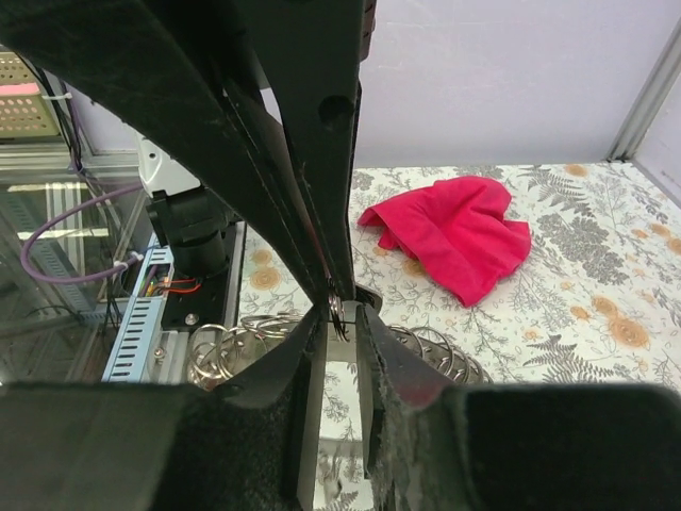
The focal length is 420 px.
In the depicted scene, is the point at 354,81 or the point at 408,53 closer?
the point at 354,81

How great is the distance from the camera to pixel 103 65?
6.7 cm

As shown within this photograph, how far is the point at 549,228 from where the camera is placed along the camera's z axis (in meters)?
0.631

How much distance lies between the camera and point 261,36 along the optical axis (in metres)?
0.070

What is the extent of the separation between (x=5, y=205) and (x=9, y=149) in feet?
0.438

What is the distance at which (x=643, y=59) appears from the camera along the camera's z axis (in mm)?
709

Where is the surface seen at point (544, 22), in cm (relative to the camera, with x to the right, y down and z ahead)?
(31.7, -37.7, 65.3)

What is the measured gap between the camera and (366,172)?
722 millimetres

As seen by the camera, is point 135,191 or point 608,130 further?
point 608,130

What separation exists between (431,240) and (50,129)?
0.719 metres

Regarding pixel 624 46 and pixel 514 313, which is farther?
pixel 624 46

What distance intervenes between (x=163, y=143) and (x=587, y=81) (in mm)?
846

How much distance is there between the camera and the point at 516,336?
488mm

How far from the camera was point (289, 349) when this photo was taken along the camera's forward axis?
0.327 feet

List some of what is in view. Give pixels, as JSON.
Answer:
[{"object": "large thin grey metal keyring", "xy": [337, 314]}]

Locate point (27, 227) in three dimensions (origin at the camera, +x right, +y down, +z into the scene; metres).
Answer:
(-0.535, -0.056, 0.694)

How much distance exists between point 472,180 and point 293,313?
0.307 metres

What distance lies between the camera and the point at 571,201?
682 millimetres
